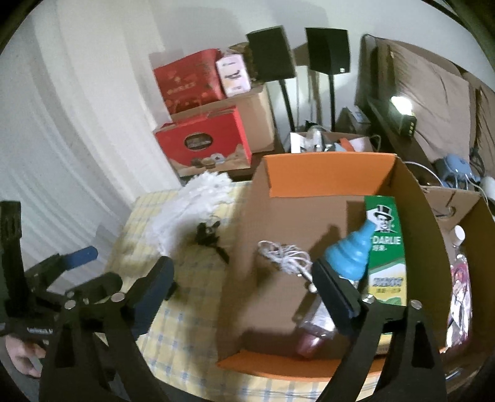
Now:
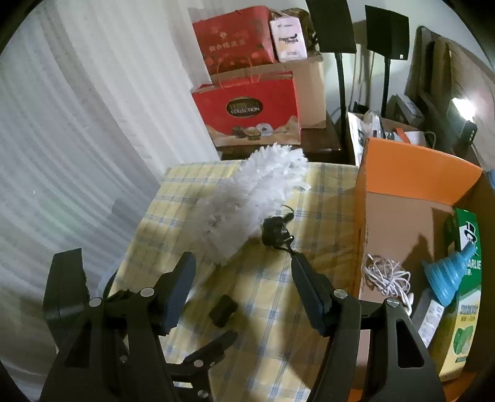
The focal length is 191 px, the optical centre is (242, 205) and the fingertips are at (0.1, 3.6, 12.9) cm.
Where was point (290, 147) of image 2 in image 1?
[217, 173]
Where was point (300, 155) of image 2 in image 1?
[224, 177]
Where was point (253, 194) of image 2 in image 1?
[187, 210]
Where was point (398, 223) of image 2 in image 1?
[305, 218]
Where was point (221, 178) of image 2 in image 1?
[168, 201]
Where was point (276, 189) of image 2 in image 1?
[203, 204]
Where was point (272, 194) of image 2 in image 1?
[201, 208]
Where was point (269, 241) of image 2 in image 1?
[202, 242]
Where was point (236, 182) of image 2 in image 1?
[175, 203]
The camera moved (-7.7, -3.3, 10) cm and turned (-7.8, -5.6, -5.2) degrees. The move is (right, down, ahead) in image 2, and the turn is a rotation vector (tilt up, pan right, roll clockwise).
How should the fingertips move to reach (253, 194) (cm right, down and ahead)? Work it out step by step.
In image 1: (187, 210)
Lens distortion: small
Corrected for the turn = (187, 210) rotated by (7.8, 5.6, 5.2) degrees = (207, 180)
Disparity in x = 207 - 253 = -46 px
Pixels from centre = 207 - 242 = -35 px
Depth = (focal length × move right - pixels from centre × move ahead) / disparity = (191 × (-7.7) - (-35) × 10) / (-46) = (-1470.7 - (-350)) / (-46) = -1120.7 / (-46) = 24.4 cm
Right of the camera = (x - centre x) × depth / focal length = (253 - 242) × 24.4 / 191 = 1.4 cm
Down from the camera = (y - centre y) × depth / focal length = (194 - 205) × 24.4 / 191 = -1.4 cm
From the fingertips = (right, down, depth) - fingertips = (1.4, -1.4, 24.4) - (0.1, 3.6, 12.9) = (1.3, -5.0, 11.5) cm
Between the fingers? no
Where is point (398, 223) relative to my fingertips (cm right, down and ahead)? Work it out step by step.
In image 1: (305, 218)
Lens distortion: too large to triangulate
Estimated depth ≈ 20.0 cm
Right of the camera ≈ 21.7 cm
Down from the camera ≈ 2.5 cm
From the fingertips = (right, down, depth) - fingertips = (21.7, 2.5, 20.0) - (0.1, 3.6, 12.9) = (21.6, -1.1, 7.1) cm
Between the fingers? no
